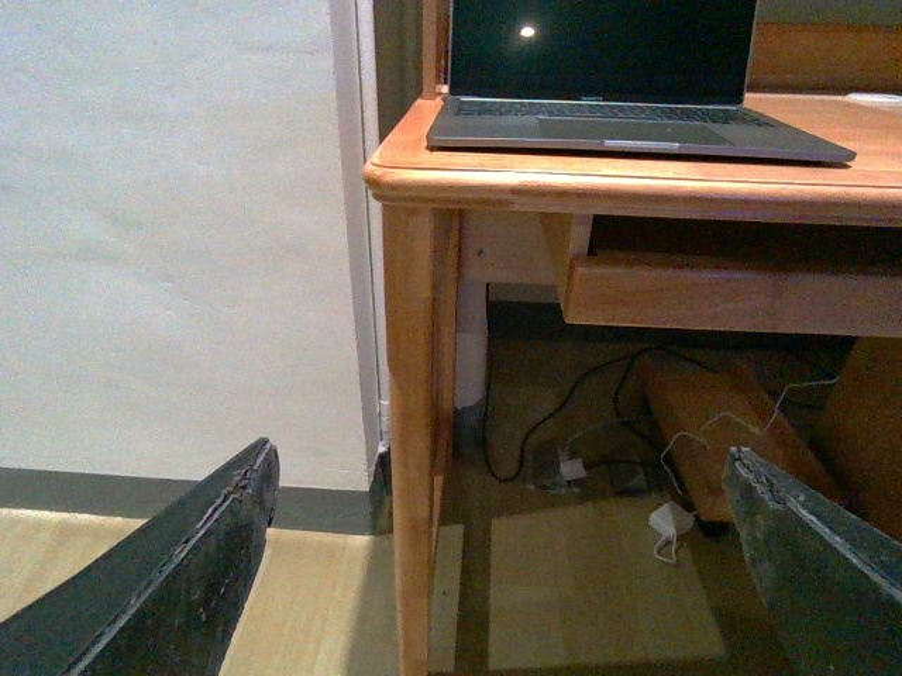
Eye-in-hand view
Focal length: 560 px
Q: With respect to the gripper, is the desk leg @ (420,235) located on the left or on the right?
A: My answer: left.
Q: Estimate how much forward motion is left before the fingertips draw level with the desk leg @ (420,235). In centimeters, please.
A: About 30.2 centimeters along the axis.
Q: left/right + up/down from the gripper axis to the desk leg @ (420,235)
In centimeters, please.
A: You'd move 2.9 centimeters left and 6.1 centimeters down.
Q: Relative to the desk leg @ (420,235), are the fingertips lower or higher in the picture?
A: In the picture, the fingertips appear lower than the desk leg @ (420,235).
